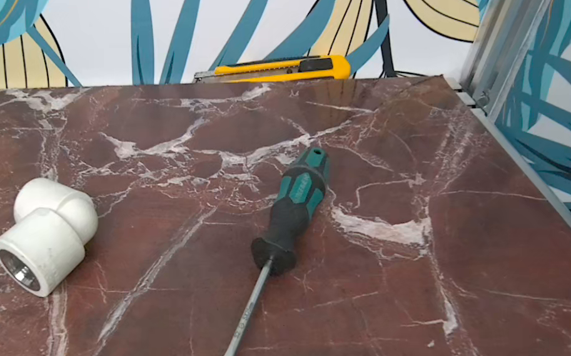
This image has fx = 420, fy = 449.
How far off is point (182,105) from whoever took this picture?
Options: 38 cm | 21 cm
38 cm
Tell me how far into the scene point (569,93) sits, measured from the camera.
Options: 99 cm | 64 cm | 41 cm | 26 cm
41 cm
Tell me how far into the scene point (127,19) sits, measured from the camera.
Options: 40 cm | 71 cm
40 cm
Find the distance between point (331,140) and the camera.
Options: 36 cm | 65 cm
36 cm
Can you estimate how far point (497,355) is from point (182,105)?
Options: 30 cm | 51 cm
30 cm
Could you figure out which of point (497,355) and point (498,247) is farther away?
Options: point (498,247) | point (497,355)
point (498,247)
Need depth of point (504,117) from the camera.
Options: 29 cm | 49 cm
49 cm
